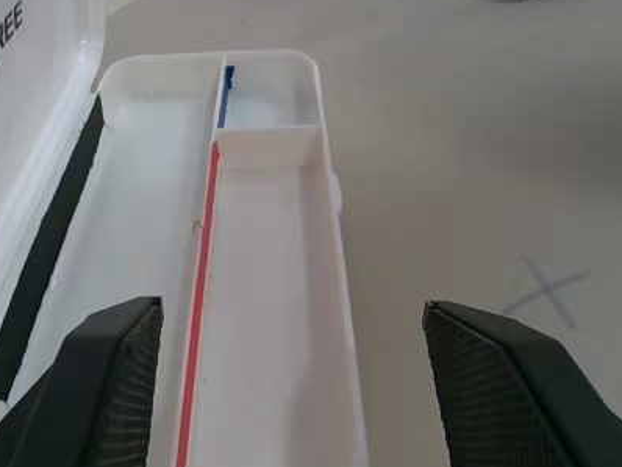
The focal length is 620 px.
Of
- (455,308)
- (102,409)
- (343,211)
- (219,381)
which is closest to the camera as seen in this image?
(102,409)

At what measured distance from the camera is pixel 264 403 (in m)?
0.140

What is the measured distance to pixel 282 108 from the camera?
237 mm

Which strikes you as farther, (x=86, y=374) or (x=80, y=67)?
(x=80, y=67)

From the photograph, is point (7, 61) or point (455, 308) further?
point (7, 61)

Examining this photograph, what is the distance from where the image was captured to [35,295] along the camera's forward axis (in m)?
0.155

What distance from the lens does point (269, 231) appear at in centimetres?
18.8

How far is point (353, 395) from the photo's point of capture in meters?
0.128

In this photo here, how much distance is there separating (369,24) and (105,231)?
17.6 cm

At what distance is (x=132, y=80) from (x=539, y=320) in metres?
0.172

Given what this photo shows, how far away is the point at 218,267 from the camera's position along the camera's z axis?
0.574 ft

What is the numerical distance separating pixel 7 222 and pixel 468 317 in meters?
0.122

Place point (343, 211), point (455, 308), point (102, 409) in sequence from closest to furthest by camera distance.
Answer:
point (102, 409) → point (455, 308) → point (343, 211)

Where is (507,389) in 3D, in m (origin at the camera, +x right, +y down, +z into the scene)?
(0.023, 0.019, 0.074)

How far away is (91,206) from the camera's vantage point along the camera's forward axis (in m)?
0.195

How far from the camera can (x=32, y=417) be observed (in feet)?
0.205

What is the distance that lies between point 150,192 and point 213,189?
21 millimetres

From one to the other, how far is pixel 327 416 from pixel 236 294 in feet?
0.152

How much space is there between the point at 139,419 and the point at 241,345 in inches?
2.90

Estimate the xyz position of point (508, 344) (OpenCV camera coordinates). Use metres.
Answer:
(0.024, 0.014, 0.077)

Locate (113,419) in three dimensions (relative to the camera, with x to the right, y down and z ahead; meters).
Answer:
(-0.022, 0.021, 0.066)

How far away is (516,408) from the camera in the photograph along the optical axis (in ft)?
0.235

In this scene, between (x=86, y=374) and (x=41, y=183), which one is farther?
(x=41, y=183)
